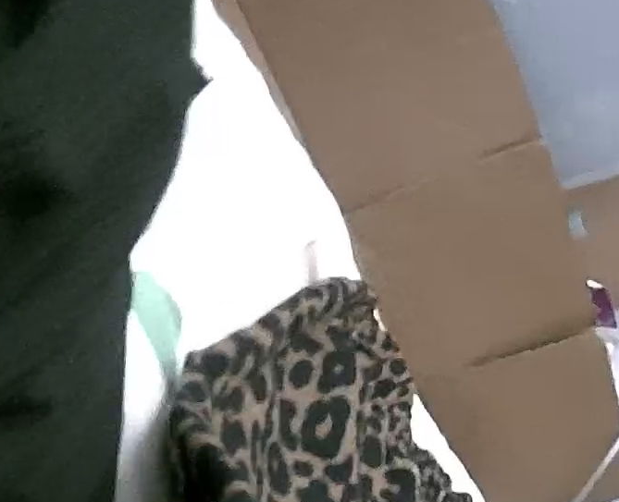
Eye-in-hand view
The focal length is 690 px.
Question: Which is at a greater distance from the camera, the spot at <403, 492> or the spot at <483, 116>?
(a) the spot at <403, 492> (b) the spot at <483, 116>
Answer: b

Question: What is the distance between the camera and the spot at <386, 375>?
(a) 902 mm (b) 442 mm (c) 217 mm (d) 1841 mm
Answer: b

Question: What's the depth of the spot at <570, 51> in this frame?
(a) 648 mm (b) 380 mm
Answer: a

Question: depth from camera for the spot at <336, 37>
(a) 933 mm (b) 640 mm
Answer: b

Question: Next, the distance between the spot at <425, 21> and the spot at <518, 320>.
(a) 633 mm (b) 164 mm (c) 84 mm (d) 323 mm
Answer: d

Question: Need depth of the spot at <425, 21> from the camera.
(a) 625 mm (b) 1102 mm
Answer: a

